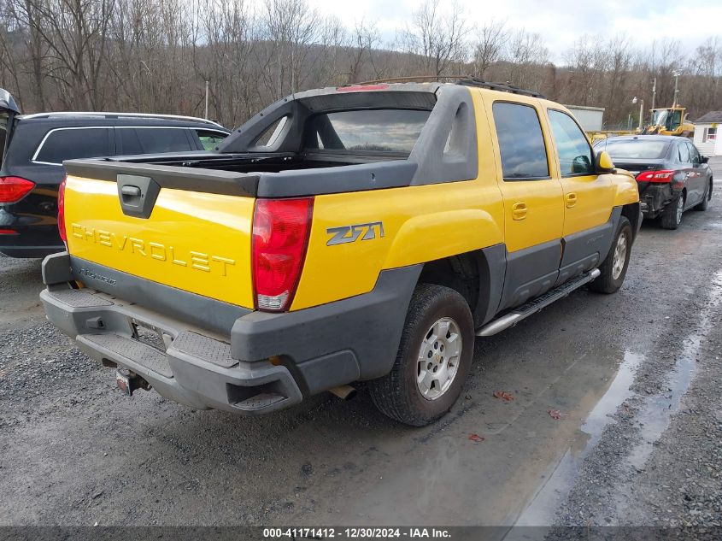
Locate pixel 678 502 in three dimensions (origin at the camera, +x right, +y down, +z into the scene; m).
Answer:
(1.57, 1.15, 2.63)

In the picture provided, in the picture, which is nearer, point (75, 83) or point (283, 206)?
point (283, 206)

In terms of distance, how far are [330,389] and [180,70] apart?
88.9 ft

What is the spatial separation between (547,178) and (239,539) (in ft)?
10.9

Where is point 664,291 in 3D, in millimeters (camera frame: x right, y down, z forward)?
(3578, 252, 6281)

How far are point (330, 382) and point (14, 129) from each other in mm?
5391

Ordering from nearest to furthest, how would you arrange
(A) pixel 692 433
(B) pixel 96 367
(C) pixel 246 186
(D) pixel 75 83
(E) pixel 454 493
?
(C) pixel 246 186 → (E) pixel 454 493 → (A) pixel 692 433 → (B) pixel 96 367 → (D) pixel 75 83

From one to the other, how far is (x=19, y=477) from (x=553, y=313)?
4.71m

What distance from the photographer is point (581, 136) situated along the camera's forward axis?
197 inches

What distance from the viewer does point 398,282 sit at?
277 cm

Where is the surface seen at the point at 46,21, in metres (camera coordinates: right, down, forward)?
(-13.06, -10.32, 22.11)

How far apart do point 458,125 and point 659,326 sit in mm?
3221

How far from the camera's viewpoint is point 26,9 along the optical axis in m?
21.7

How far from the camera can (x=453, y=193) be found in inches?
124

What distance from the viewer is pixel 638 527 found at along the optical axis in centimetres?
247

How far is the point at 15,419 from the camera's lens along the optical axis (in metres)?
3.39

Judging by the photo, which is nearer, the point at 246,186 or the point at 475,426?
the point at 246,186

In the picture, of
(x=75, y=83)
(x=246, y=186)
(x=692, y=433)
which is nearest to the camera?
(x=246, y=186)

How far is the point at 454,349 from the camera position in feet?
11.2

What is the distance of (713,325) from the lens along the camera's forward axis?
203 inches

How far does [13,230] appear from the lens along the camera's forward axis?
18.7 ft

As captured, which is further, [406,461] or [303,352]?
[406,461]

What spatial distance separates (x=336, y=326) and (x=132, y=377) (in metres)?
1.25
